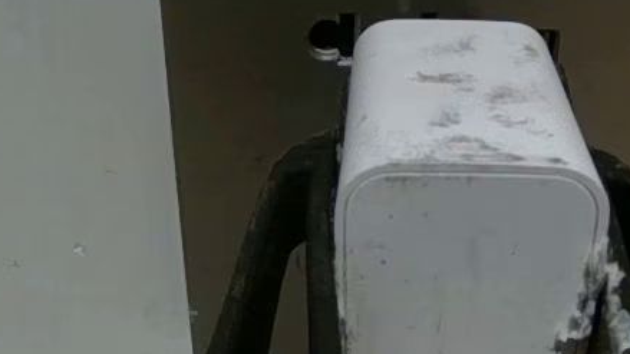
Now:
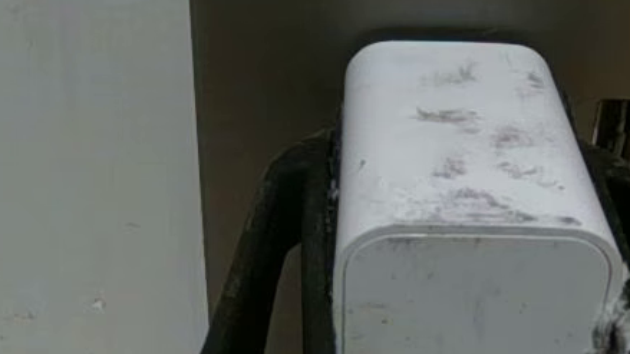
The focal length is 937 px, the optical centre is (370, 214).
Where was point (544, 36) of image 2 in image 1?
out of view
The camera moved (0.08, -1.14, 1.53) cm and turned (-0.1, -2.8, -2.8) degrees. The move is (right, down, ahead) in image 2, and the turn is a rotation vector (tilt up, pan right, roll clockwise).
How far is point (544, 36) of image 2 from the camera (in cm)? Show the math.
In image 1: out of view, so can't triangulate
Depth ≈ 11.9 cm
